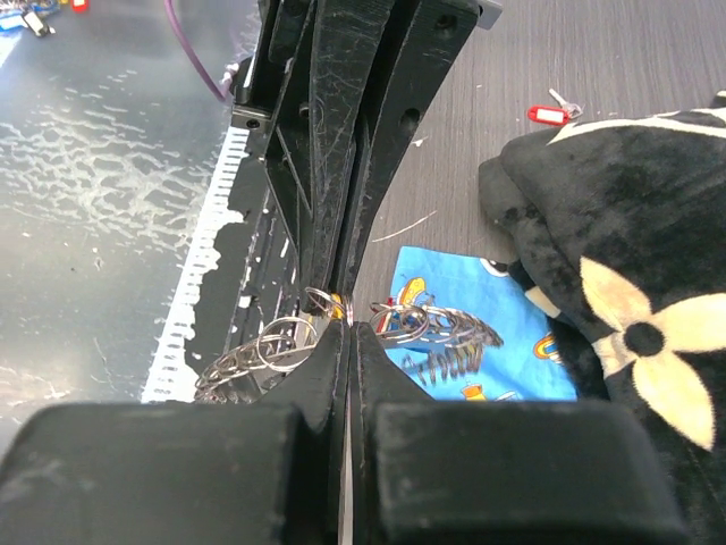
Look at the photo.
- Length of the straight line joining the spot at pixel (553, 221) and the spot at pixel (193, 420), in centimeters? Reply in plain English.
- The spot at pixel (553, 221) and the spot at pixel (193, 420) sit about 39 cm from each other.
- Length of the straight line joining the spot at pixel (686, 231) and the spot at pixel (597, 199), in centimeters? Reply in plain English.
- The spot at pixel (686, 231) and the spot at pixel (597, 199) sit about 7 cm from each other.
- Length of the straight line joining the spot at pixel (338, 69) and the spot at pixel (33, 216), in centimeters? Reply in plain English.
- The spot at pixel (338, 69) and the spot at pixel (33, 216) sit about 50 cm from each other.
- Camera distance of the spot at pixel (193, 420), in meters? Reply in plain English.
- Along the camera's viewing axis, the spot at pixel (193, 420) is 0.03 m out.
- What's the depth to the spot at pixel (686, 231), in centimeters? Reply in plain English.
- The spot at pixel (686, 231) is at a depth of 29 cm.
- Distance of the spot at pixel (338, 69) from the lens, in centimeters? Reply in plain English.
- The spot at pixel (338, 69) is at a depth of 15 cm.
